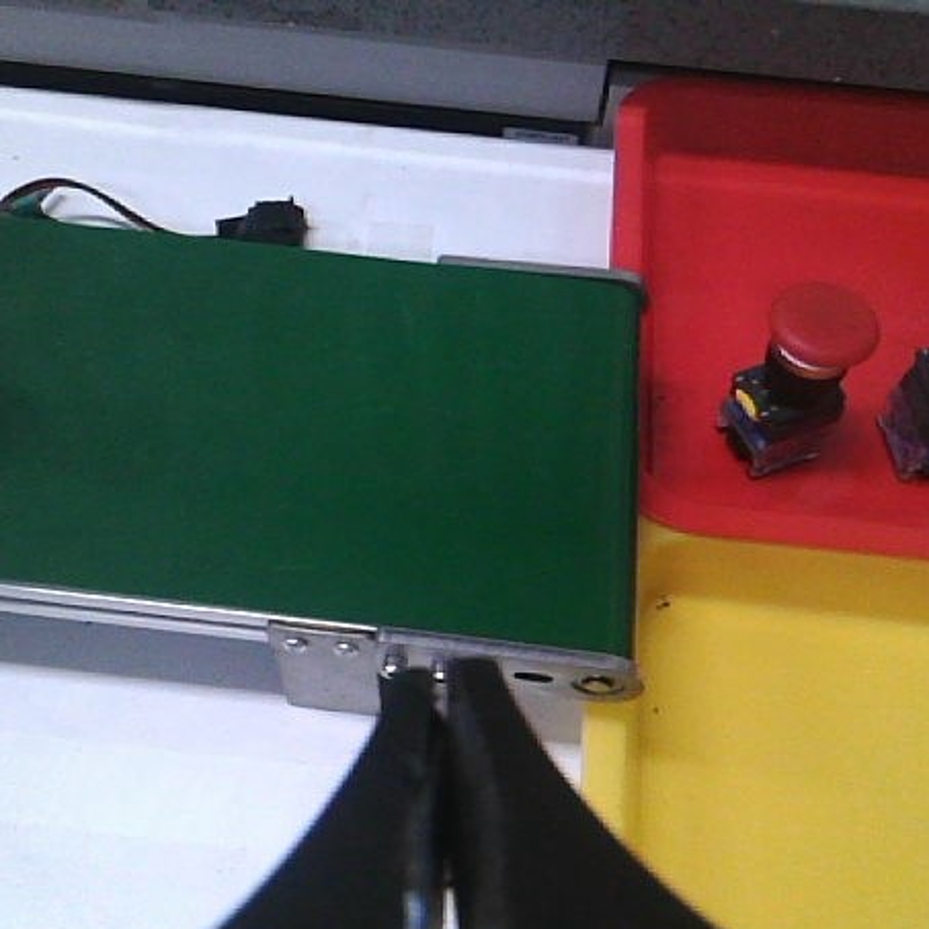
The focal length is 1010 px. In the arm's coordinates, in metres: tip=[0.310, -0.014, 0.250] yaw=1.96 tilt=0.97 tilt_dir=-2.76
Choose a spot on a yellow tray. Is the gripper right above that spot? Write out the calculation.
Yellow tray: at (850, 763)
Going straight down, the gripper lands: below the picture
Error right in the picture ≈ 0.135 m
Error up in the picture ≈ 0.076 m
Picture right, in the arm's axes = (cos(yaw), sin(yaw)) = (cos(1.96), sin(1.96)) = (-0.379, 0.925)
Picture up, in the arm's axes = (-sin(yaw), cos(yaw)) = (-0.925, -0.379)
Move = error right * picture right + error up * picture up = 0.135 * (-0.379, 0.925) + 0.076 * (-0.925, -0.379) = (-0.121, 0.096) m
New position = tip + move = (0.310, -0.014) + (-0.121, 0.096) = (0.189, 0.082) m
Length of the move = sqrt((-0.121)^2 + 0.096^2) = 0.154 m
Lined up (within 0.02 m)? 0.154 >= 0.02, so no
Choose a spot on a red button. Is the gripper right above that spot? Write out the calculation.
Red button: at (823, 327)
Going straight down, the gripper lands: below the picture
Error right in the picture ≈ 0.130 m
Error up in the picture ≈ 0.200 m
Picture right, in the arm's axes = (cos(yaw), sin(yaw)) = (cos(1.96), sin(1.96)) = (-0.379, 0.925)
Picture up, in the arm's axes = (-sin(yaw), cos(yaw)) = (-0.925, -0.379)
Move = error right * picture right + error up * picture up = 0.130 * (-0.379, 0.925) + 0.200 * (-0.925, -0.379) = (-0.234, 0.044) m
New position = tip + move = (0.310, -0.014) + (-0.234, 0.044) = (0.076, 0.030) m
Length of the move = sqrt((-0.234)^2 + 0.044^2) = 0.238 m
Lined up (within 0.02 m)? 0.238 >= 0.02, so no
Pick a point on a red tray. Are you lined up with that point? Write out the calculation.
Red tray: at (759, 189)
Going straight down, the gripper lands: below the picture
Error right in the picture ≈ 0.155 m
Error up in the picture ≈ 0.357 m
Picture right, in the arm's axes = (cos(yaw), sin(yaw)) = (cos(1.96), sin(1.96)) = (-0.379, 0.925)
Picture up, in the arm's axes = (-sin(yaw), cos(yaw)) = (-0.925, -0.379)
Move = error right * picture right + error up * picture up = 0.155 * (-0.379, 0.925) + 0.357 * (-0.925, -0.379) = (-0.389, 0.008) m
New position = tip + move = (0.310, -0.014) + (-0.389, 0.008) = (-0.079, -0.006) m
Length of the move = sqrt((-0.389)^2 + 0.008^2) = 0.389 m
Lined up (within 0.02 m)? 0.389 >= 0.02, so no
